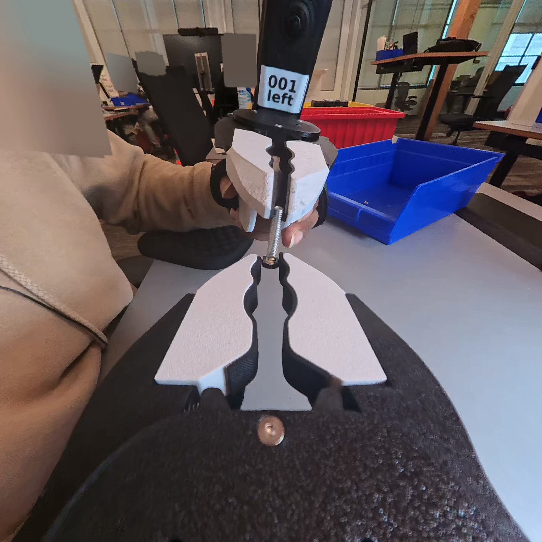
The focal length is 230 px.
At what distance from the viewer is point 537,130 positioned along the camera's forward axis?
4.505ft

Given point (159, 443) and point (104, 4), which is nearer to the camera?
point (159, 443)

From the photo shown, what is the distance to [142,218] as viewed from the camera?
0.363 meters

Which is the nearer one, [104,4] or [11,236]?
[11,236]

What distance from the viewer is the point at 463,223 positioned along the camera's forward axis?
42.4 centimetres

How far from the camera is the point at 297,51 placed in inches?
6.53

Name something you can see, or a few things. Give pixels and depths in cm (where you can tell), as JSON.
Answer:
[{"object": "dark nut", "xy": [270, 261], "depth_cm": 12.6}, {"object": "bolt", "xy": [275, 231], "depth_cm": 11.7}, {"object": "red bin", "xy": [352, 123], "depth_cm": 73.6}, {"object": "blue bin", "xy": [410, 187]}]

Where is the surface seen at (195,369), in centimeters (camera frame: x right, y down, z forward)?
(-2.2, 2.9, 6.6)

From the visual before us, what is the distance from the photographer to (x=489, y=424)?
0.176m

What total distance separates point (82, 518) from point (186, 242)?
34.0 centimetres

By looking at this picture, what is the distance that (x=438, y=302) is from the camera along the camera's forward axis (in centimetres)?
27.5

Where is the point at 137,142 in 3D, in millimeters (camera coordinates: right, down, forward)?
(-2235, -2160, 3811)

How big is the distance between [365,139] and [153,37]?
647.3 centimetres

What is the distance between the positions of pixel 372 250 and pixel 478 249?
0.539 feet

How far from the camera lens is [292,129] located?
0.172 m

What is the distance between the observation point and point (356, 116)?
71.2cm

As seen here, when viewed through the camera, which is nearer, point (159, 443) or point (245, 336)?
point (159, 443)
